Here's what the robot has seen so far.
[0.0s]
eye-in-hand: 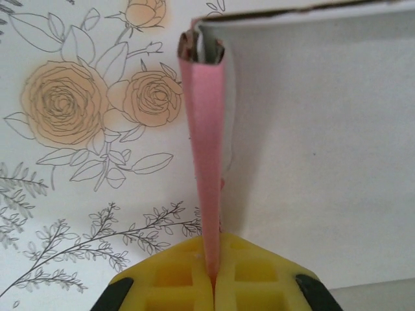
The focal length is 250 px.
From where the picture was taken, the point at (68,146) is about 11.9 cm away.
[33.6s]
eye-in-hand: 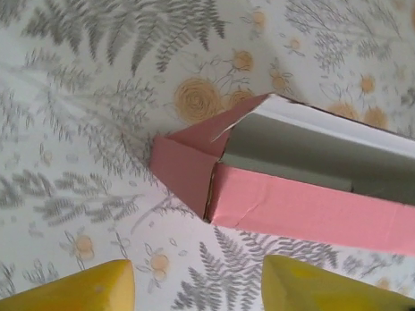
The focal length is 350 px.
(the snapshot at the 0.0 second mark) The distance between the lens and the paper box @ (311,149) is 11.7 cm.
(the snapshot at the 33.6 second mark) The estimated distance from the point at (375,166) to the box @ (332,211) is 10.1 cm.
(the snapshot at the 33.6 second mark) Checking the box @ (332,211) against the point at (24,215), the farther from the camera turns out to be the point at (24,215).
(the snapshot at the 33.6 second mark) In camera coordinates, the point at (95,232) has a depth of 25.0 cm.
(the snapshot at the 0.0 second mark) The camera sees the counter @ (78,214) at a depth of 12.2 cm.
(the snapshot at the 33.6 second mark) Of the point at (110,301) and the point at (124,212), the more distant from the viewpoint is the point at (124,212).
